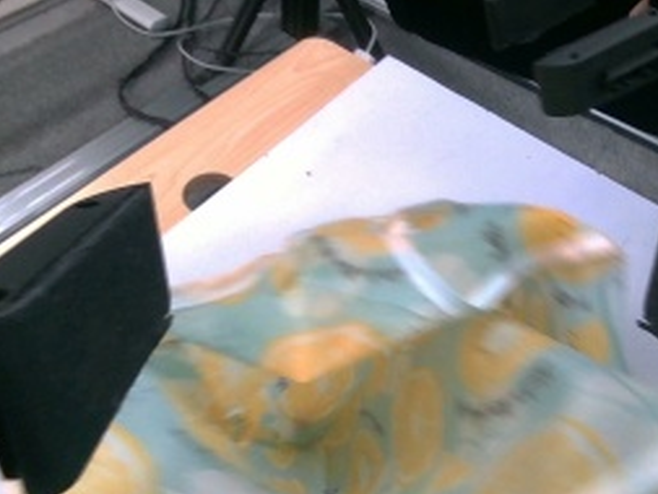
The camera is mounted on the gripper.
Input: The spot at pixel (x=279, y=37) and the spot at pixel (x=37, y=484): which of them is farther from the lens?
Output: the spot at pixel (x=279, y=37)
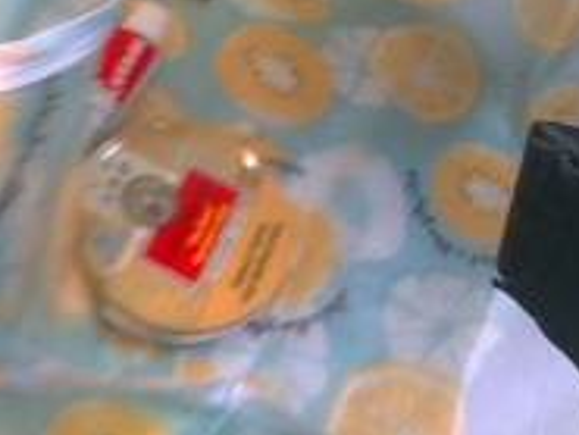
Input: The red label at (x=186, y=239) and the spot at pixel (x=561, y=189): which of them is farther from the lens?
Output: the red label at (x=186, y=239)
